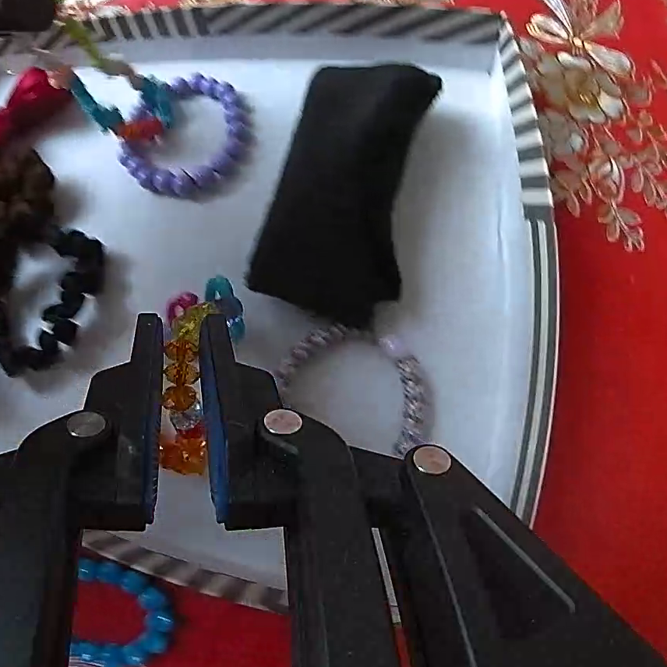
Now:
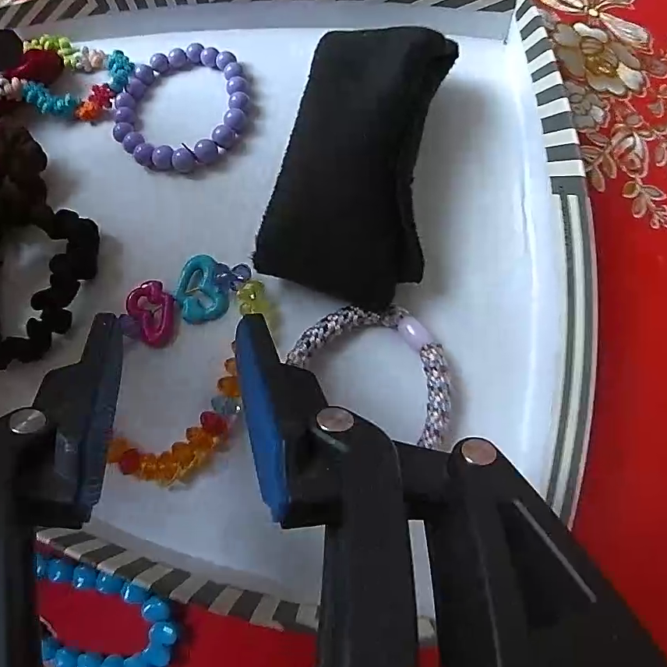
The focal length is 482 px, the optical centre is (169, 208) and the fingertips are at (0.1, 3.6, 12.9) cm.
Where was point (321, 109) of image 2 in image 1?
[311, 140]
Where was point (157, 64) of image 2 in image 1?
[160, 92]
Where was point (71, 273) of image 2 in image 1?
[77, 288]
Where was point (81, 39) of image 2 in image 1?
[89, 64]
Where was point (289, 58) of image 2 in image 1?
[283, 90]
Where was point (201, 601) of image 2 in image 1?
[193, 583]
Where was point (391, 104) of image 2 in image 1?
[375, 136]
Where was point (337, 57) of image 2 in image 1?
[327, 91]
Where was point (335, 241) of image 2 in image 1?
[320, 263]
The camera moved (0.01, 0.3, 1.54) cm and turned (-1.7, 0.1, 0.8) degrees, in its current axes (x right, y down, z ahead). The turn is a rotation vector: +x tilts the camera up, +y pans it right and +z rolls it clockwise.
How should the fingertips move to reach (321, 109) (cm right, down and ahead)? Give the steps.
Match in image 1: (311, 140)
Lens distortion: too large to triangulate
Depth by eye ~ 15.2 cm
Right of the camera ~ 5.0 cm
Down from the camera ~ -3.3 cm
From the fingertips = (right, down, depth) - fingertips = (5.0, -3.3, 15.2) - (0.1, 3.6, 12.9) = (4.9, -6.9, 2.3) cm
Between the fingers? no
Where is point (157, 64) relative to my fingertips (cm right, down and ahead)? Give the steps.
Match in image 1: (160, 92)
Lens distortion: too large to triangulate
Depth by eye ~ 22.3 cm
Right of the camera ~ -0.6 cm
Down from the camera ~ -6.9 cm
From the fingertips = (right, down, depth) - fingertips = (-0.6, -6.9, 22.3) - (0.1, 3.6, 12.9) = (-0.7, -10.5, 9.4) cm
Between the fingers? no
